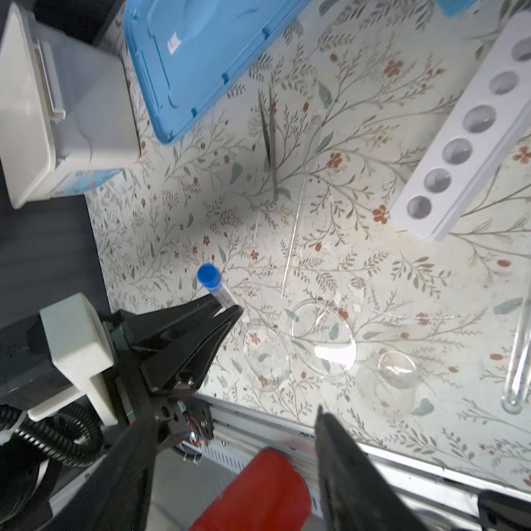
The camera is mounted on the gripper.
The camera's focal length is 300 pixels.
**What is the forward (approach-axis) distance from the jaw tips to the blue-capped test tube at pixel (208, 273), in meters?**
0.093 meters from the fingertips.

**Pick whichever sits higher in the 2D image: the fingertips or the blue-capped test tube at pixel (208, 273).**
The blue-capped test tube at pixel (208, 273) is higher in the 2D image.

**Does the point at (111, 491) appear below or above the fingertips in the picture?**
The point at (111, 491) appears below the fingertips in the picture.

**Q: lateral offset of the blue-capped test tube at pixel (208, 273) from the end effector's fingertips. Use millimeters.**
14 millimeters left, approximately.

